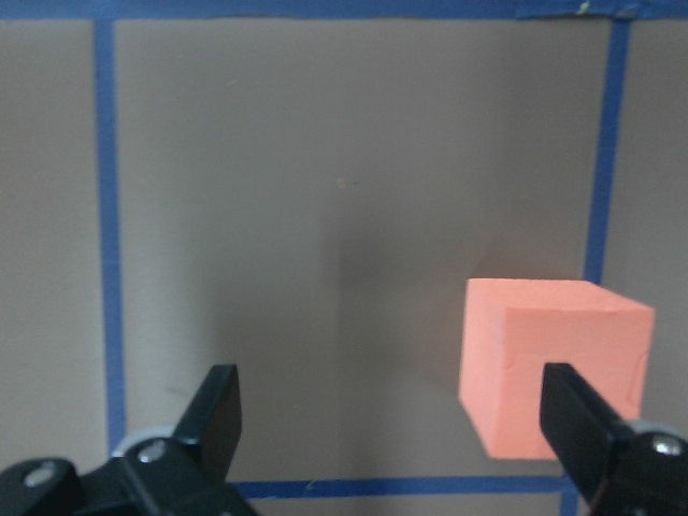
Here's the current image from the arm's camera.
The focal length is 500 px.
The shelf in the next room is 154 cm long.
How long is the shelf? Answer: The shelf is 154 cm long.
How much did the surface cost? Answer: Can't tell from the photo
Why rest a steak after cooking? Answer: Resting a steak helps it keep more of its juices when it is cut.
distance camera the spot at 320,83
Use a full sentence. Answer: The camera sees the spot at 320,83 at a depth of 24.0 centimeters.
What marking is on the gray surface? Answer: Lines
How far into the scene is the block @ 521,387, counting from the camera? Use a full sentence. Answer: In camera coordinates, the block @ 521,387 has a depth of 19.6 centimeters.
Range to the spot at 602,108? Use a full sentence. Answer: Relative to the camera, the spot at 602,108 sits at a depth of 24.5 centimeters.
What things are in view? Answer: Salmon-colored block, blue tape, black gripper fingers, gray surface
